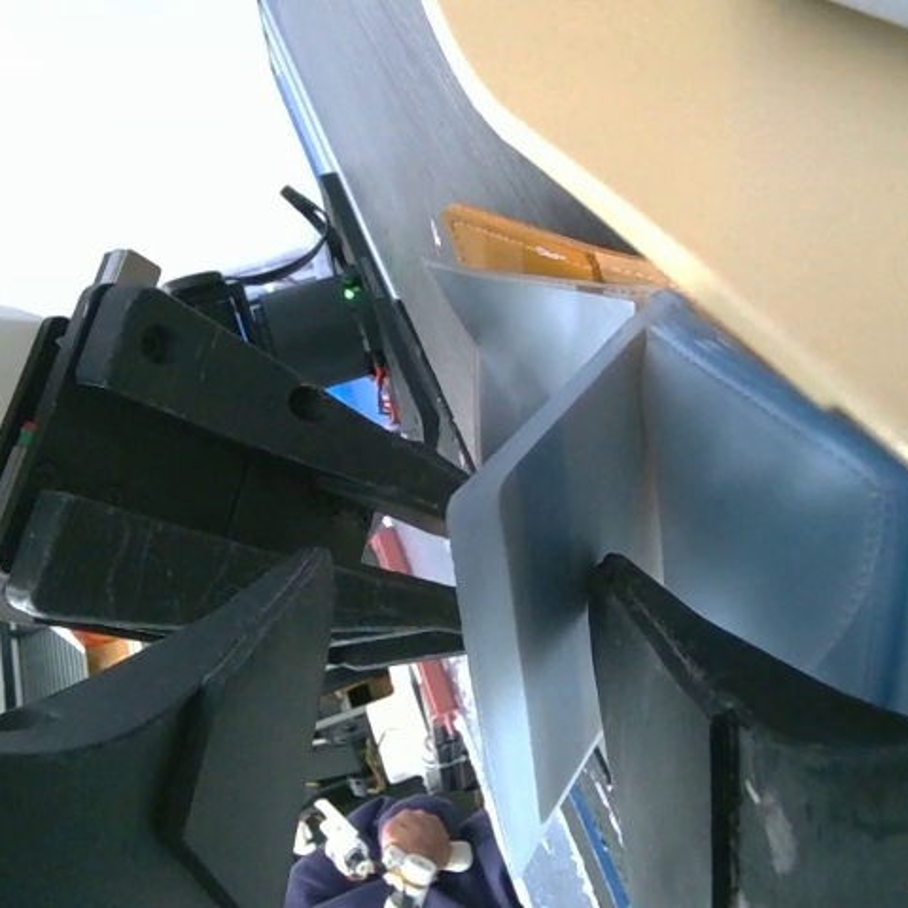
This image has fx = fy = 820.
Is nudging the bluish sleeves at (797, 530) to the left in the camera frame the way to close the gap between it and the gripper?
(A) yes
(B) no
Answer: A
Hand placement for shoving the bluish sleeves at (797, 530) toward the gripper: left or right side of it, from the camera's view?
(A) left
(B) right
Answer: B
